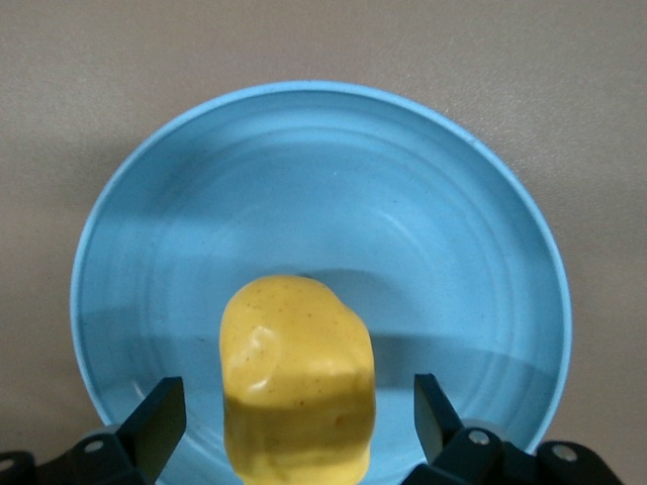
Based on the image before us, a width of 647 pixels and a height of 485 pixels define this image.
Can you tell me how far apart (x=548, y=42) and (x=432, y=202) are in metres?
0.073

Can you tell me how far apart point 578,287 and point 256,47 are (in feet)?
0.540

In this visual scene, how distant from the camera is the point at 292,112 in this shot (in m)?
0.146

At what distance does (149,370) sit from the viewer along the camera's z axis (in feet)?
0.587

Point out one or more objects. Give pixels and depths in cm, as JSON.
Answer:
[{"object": "potato", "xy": [298, 380], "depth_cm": 12.8}]

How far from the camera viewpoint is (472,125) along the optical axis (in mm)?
153

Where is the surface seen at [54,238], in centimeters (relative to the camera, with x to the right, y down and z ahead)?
(-12.7, -0.2, 18.1)

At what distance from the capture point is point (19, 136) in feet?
0.565

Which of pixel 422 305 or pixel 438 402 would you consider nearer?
pixel 438 402

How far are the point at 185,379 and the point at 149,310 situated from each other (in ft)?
0.120

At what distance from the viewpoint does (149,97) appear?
163mm

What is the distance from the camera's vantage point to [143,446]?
0.379 ft

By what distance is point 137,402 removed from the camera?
17.8cm

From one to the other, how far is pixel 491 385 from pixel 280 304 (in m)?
0.095

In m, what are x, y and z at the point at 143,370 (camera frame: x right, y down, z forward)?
(-0.084, 0.058, 0.178)

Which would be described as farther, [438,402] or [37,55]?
[37,55]

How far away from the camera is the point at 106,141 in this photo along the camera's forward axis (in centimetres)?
16.9
